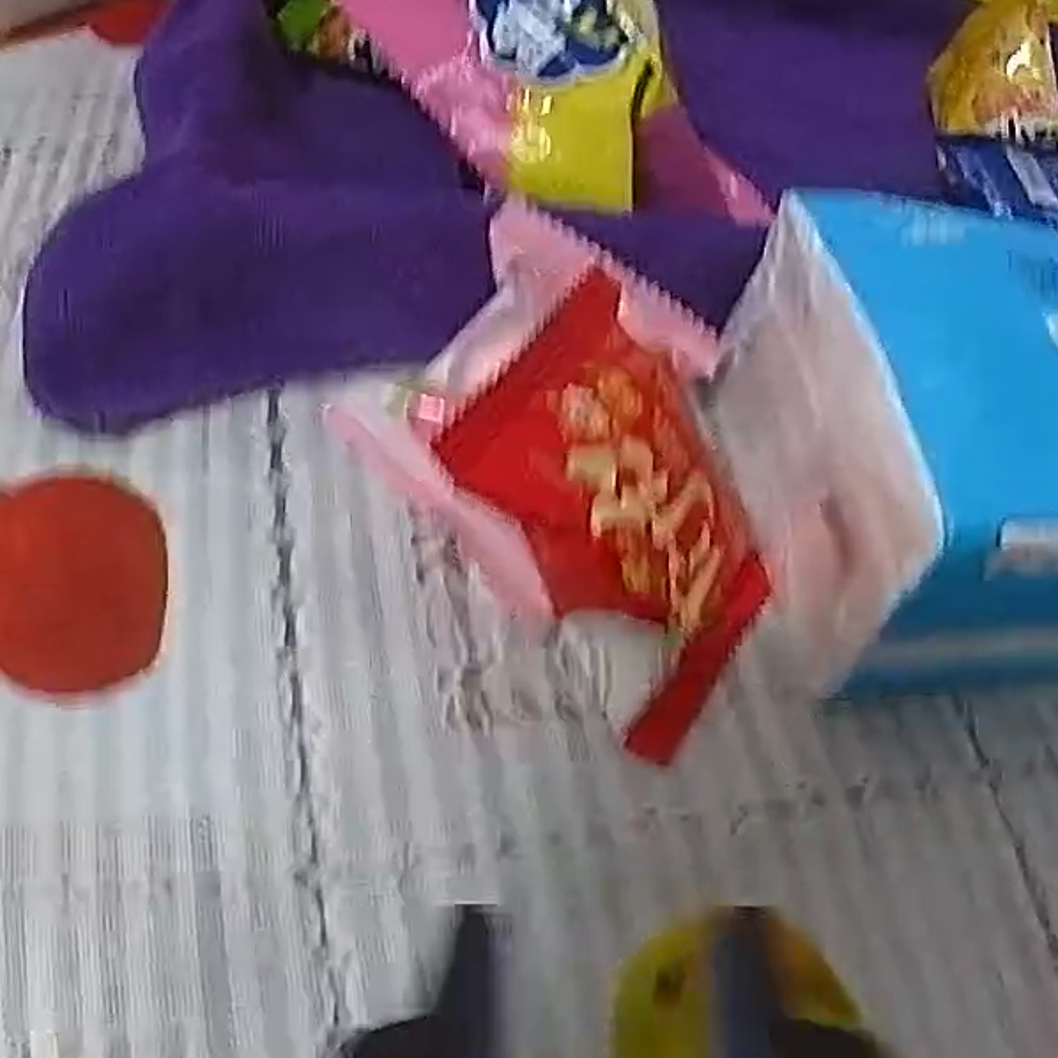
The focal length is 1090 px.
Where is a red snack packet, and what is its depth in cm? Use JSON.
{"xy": [581, 436], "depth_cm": 17.7}
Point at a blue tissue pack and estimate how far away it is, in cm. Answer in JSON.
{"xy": [1012, 452], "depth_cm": 16.3}
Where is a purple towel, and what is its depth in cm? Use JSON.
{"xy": [294, 229], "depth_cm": 19.2}
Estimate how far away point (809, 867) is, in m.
0.180
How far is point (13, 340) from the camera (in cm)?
20.7
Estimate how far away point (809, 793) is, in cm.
18.8
